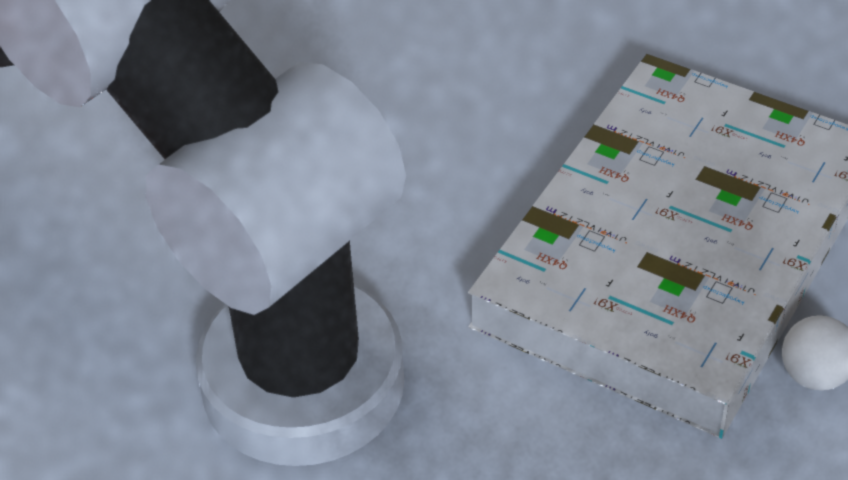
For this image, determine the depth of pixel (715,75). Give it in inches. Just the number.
44.4

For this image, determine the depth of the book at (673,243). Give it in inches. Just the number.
38.6

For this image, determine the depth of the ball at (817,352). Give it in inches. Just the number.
36.0

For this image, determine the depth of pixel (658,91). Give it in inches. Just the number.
42.1

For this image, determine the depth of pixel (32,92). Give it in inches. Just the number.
44.7

